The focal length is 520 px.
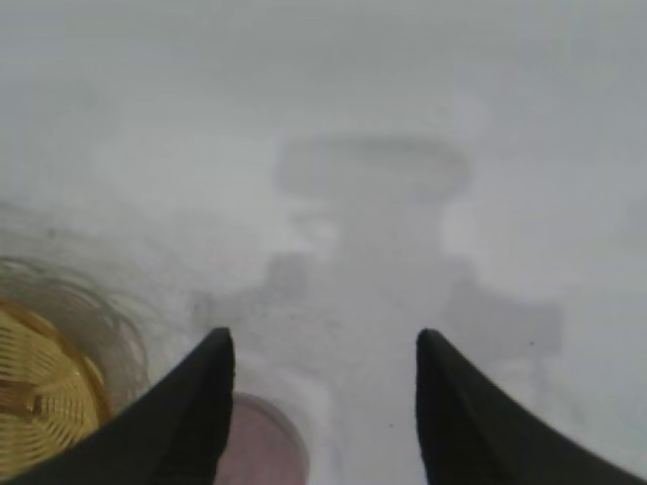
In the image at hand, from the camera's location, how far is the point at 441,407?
101 millimetres

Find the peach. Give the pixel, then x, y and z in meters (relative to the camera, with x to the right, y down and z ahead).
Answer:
(265, 445), at (-0.025, 0.088, 0.214)

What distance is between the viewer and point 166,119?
24.1cm

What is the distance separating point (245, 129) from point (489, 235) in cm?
11.9

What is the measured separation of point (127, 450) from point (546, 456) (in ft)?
0.191

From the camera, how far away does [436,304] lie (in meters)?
0.227

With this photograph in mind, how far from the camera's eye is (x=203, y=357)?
103mm

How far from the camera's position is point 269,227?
0.235 m

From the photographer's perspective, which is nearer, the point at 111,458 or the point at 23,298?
the point at 111,458

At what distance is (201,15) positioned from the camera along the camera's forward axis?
241 mm

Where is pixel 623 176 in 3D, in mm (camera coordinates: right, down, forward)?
(125, -23, 221)

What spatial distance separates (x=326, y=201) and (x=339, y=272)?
1.27 inches

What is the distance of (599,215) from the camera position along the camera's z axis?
22.2cm

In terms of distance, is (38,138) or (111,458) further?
(38,138)

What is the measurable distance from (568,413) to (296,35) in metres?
0.203

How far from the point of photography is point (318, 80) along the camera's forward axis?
234 millimetres

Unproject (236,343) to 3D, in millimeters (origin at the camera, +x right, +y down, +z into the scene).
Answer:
(-41, 51, 235)

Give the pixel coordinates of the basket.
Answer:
(40,405)
